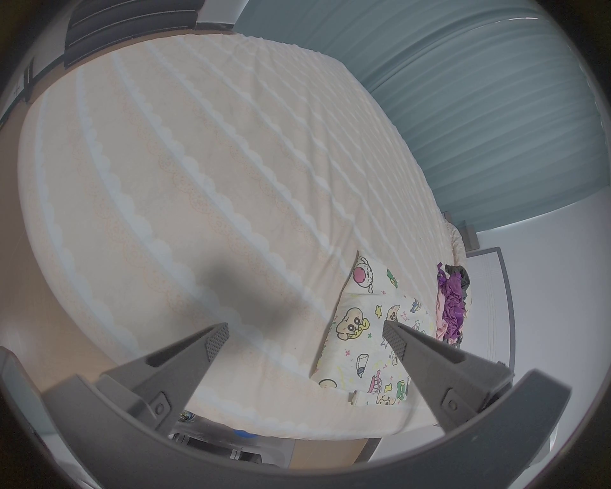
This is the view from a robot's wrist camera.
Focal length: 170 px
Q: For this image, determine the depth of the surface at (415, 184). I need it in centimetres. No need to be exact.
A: 71 cm
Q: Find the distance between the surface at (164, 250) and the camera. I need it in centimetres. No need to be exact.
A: 12 cm
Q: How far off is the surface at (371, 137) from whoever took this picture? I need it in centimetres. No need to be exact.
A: 49 cm
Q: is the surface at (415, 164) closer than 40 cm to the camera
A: No
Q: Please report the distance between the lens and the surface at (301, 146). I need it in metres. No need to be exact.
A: 0.26 m
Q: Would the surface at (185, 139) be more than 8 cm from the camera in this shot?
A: Yes
